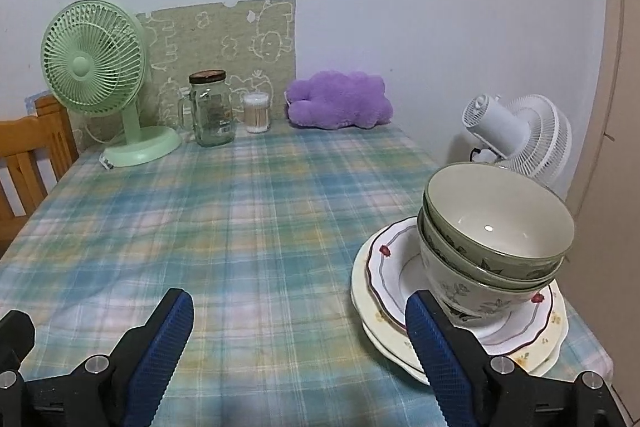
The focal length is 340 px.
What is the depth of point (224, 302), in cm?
32.1
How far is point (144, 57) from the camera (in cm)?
48.3
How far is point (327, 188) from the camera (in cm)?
50.3
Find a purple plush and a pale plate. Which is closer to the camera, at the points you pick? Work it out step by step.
Purple plush: at (330, 100), depth ~ 69.2 cm
Pale plate: at (531, 344), depth ~ 20.2 cm
Comparison: 20.2 < 69.2
Closer: pale plate
